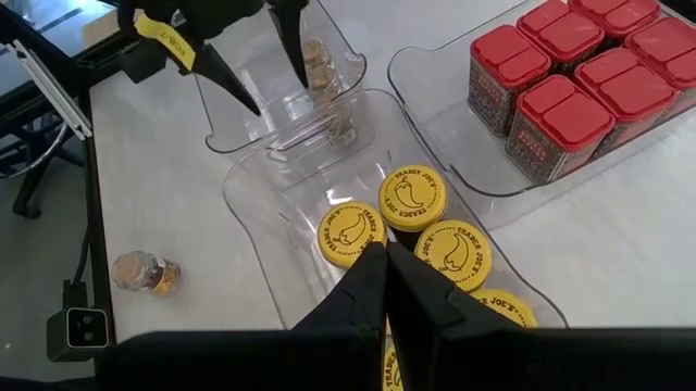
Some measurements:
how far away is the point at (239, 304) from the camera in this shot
About 372 mm.
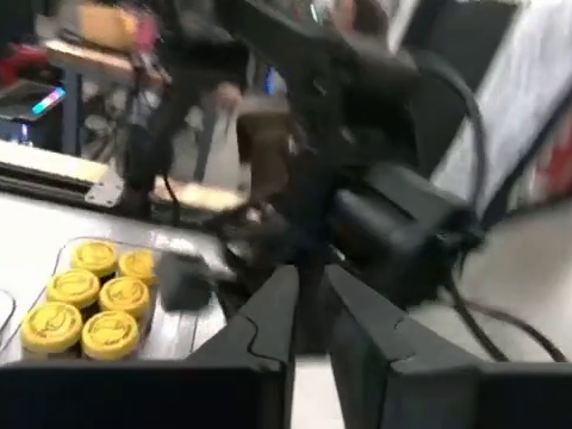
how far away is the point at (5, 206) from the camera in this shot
About 621 mm.
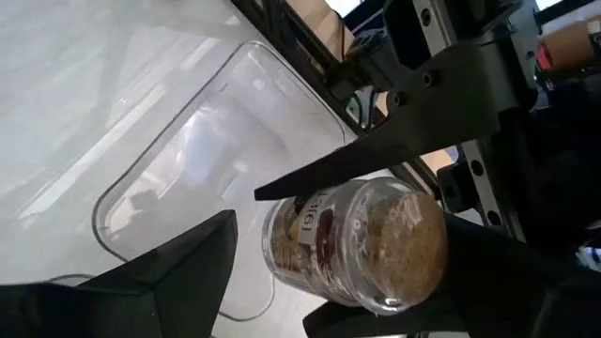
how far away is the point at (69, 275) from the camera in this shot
About 279 mm.
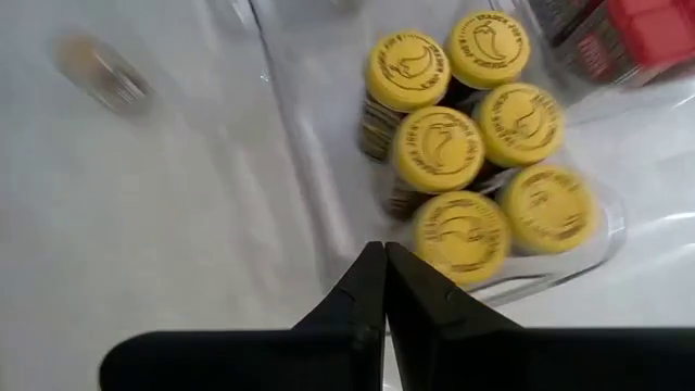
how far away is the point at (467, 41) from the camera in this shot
About 204 mm.
